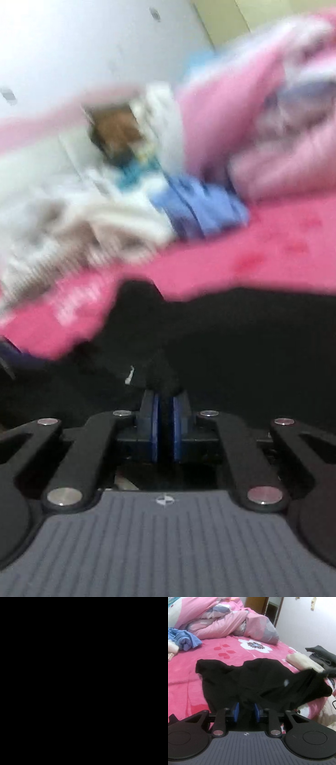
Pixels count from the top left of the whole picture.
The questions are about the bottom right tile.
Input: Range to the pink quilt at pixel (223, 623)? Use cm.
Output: Estimated at 57.5 cm.
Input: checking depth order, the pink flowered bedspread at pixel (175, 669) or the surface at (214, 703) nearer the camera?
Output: The surface at (214, 703).
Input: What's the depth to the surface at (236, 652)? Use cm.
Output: It's about 47.7 cm away.
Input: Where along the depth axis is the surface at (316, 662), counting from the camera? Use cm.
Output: 56.3 cm, roughly.
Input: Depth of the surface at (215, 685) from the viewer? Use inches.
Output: Roughly 8.7 in from the viewpoint.
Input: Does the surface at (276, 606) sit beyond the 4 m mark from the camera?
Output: no
